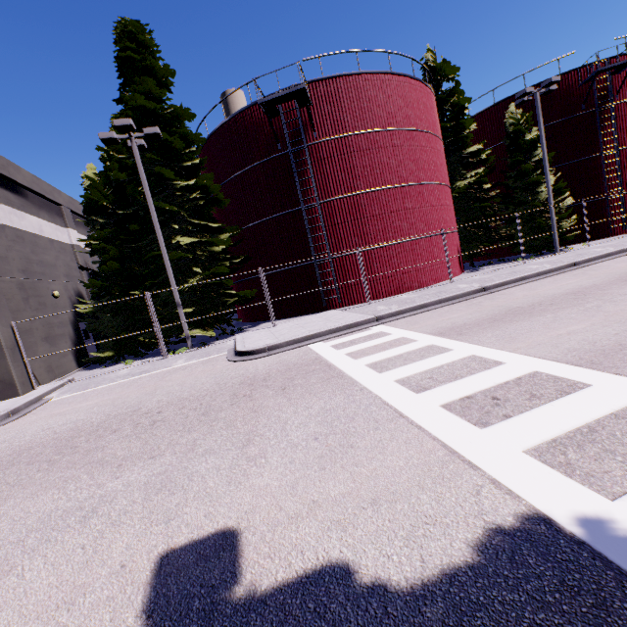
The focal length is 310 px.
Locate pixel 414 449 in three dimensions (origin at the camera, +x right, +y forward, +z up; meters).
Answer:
(1.24, 3.82, -1.66)

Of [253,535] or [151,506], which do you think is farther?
[151,506]

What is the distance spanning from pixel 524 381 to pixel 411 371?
6.40 ft

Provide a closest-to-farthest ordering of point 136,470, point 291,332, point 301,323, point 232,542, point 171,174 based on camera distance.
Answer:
1. point 232,542
2. point 136,470
3. point 291,332
4. point 301,323
5. point 171,174

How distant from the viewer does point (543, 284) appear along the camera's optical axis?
39.7 ft

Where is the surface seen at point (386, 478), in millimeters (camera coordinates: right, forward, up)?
(798, 3428, -1805)

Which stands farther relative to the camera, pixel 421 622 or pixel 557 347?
pixel 557 347

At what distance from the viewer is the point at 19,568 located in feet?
11.0

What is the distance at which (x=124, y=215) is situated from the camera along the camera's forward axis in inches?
693

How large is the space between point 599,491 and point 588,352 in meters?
3.63

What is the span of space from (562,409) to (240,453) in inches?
172

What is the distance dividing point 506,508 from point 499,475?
1.42ft

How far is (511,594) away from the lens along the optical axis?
2.07m

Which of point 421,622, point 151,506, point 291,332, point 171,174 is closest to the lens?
point 421,622

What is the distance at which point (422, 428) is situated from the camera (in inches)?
166

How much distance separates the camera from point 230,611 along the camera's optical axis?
2.38 metres

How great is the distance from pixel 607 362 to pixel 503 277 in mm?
12978

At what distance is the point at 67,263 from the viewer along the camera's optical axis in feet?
62.8

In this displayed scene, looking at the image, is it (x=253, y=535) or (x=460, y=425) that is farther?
(x=460, y=425)

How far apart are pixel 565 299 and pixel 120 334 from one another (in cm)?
1991

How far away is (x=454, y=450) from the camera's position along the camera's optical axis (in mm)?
3639

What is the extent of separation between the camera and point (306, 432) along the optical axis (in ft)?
15.9

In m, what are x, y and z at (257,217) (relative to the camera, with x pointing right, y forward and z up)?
(-3.40, 18.92, 5.82)
